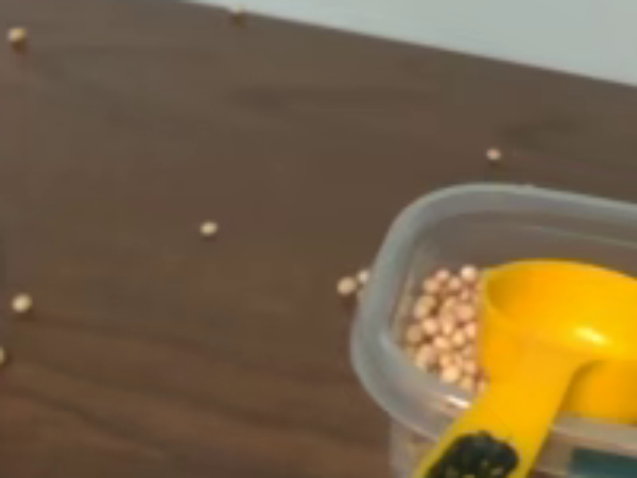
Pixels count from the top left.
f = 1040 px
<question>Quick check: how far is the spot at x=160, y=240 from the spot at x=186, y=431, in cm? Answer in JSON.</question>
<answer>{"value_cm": 10.9}</answer>
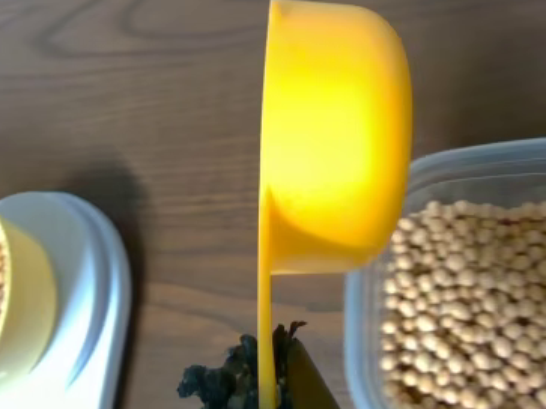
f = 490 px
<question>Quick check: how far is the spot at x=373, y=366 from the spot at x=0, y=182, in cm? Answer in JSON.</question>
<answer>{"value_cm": 34.1}</answer>
